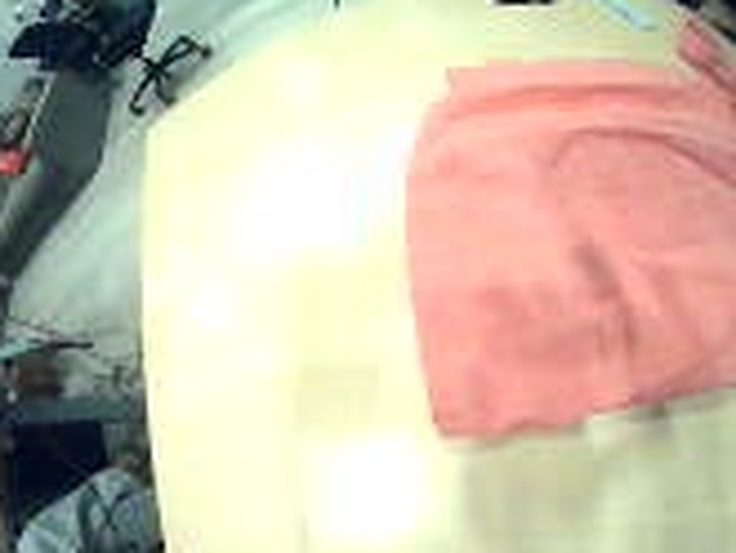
> Tell me the distance from the camera to the point at (158, 403).
roughly 27.4 centimetres
> Give me the depth of the point at (198, 506).
roughly 22.2 centimetres
> Can you tell how far the point at (305, 457) is from the camera?
roughly 21.0 centimetres
> For this image, determine the depth of the point at (55, 274).
roughly 200.3 centimetres
> Depth estimate for the point at (443, 189), please.
roughly 21.4 centimetres
